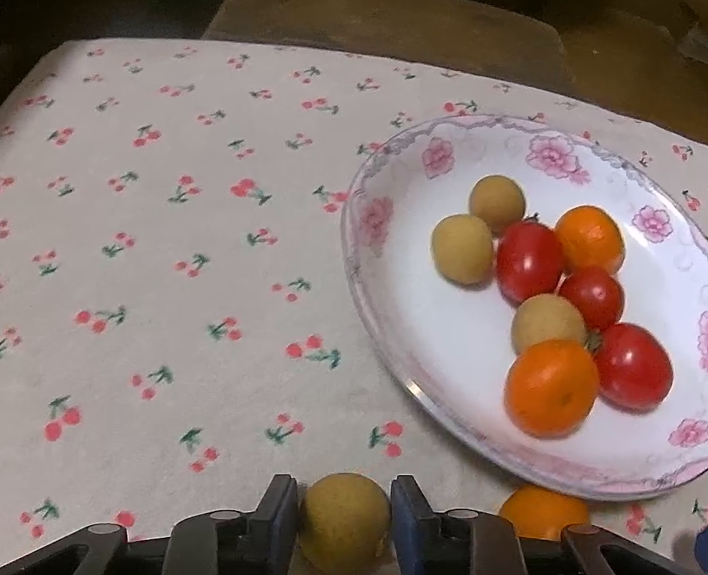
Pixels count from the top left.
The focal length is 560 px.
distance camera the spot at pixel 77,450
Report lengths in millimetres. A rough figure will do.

Around 169 millimeters.

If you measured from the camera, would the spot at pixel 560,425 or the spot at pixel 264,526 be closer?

The spot at pixel 264,526.

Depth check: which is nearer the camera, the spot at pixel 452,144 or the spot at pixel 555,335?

The spot at pixel 555,335.

